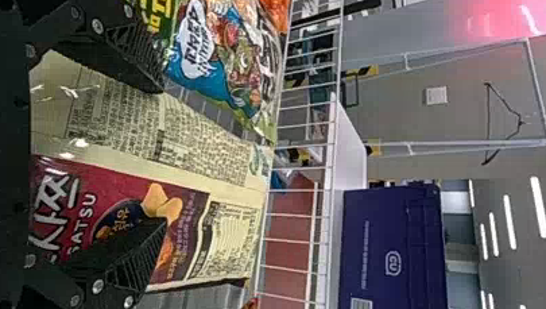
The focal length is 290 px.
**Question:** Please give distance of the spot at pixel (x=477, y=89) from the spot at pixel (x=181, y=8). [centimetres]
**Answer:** approx 214.3cm

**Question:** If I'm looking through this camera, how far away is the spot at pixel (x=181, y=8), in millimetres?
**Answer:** Its depth is about 212mm.

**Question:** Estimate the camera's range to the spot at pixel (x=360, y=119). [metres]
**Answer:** Around 2.176m.

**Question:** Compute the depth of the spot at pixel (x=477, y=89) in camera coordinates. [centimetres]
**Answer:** Looks like 183.3cm.

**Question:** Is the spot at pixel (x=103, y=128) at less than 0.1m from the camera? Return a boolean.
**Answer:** false

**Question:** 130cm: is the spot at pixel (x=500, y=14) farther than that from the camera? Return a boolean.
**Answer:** true

